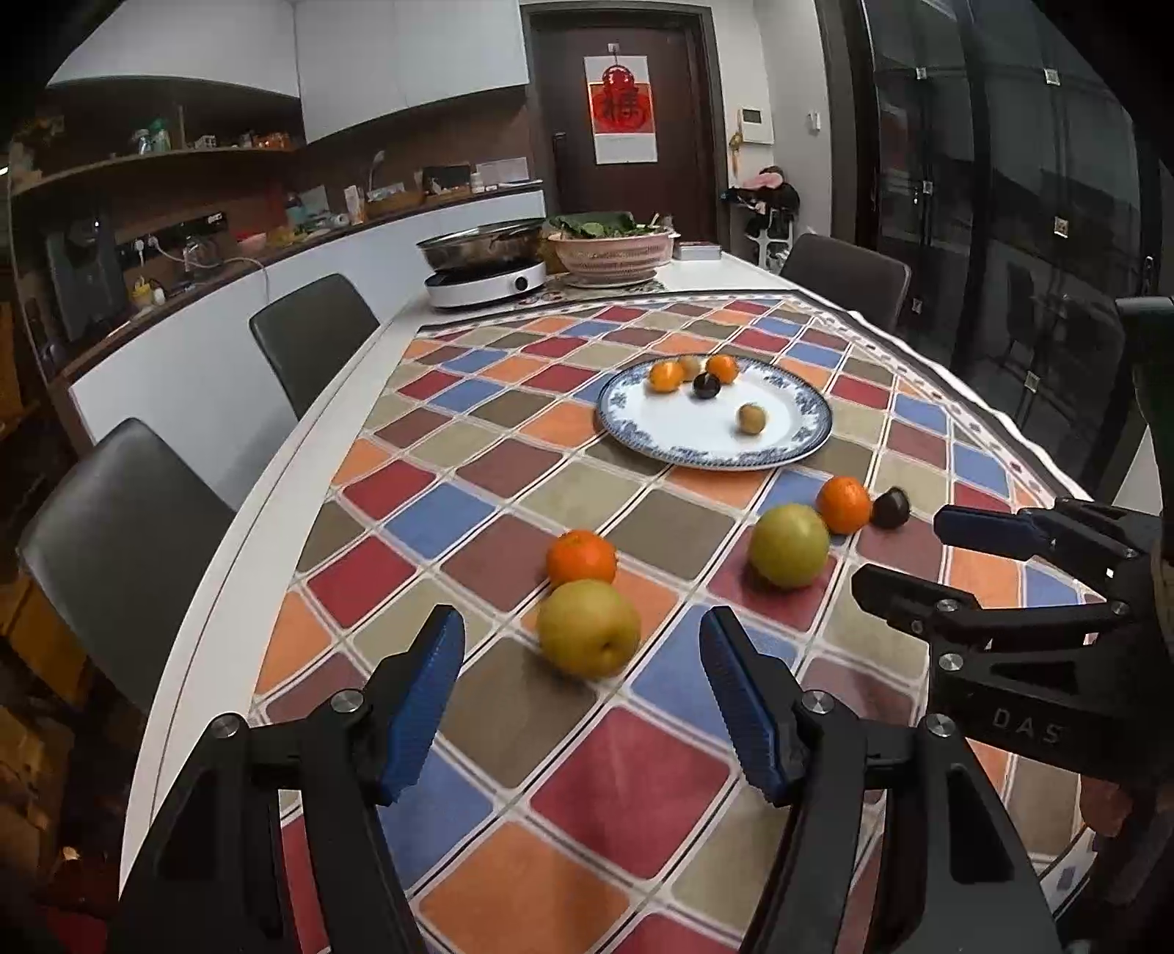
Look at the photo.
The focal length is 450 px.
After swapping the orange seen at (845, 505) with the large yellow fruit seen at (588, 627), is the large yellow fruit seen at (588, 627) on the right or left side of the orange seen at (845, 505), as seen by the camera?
right
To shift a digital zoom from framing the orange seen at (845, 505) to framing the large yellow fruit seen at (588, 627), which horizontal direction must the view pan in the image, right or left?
left
